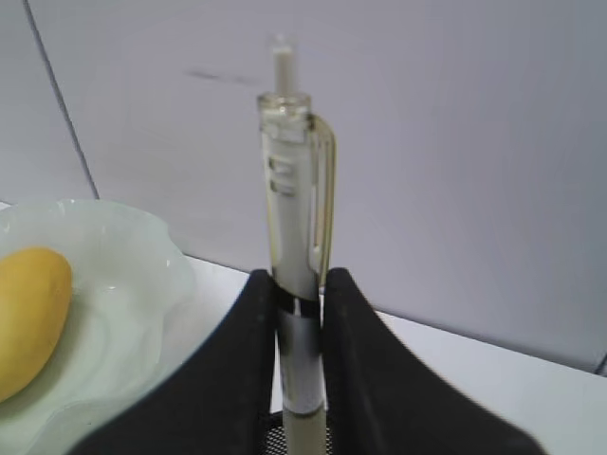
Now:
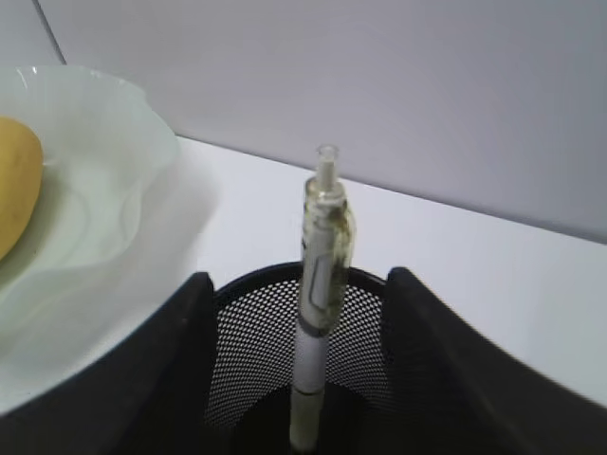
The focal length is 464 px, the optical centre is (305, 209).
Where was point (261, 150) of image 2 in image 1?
hidden
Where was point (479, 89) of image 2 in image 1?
[452, 239]
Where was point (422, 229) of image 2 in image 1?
hidden
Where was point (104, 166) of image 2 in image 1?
[126, 289]
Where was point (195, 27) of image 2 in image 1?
[215, 178]
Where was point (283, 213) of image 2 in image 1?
hidden
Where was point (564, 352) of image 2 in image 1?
out of view
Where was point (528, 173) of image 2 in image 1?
[501, 307]
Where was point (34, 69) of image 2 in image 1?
[72, 201]
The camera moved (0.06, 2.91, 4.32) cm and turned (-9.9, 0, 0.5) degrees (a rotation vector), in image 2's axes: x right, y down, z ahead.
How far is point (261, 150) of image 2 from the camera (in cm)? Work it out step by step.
In image 1: hidden, so can't triangulate
Depth by eye ≈ 32.9 cm
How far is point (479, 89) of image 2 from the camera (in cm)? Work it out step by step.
In image 1: (452, 239)
Lens distortion: small
Without the rotation = (452, 239) rotated by (9.9, 0, -0.5) degrees = (452, 157)
Parallax in y = 157 − 89 = 68 px
Pixels from centre = 157 − 209 = -52 px
Depth = (focal length × move down − pixels from centre × move ahead) ÷ parallax = (464 × 2.91 − (-52) × 4.32) ÷ 68 = (1350.24 − (-224.64)) ÷ 68 = 1574.88 ÷ 68 = 23.2 cm
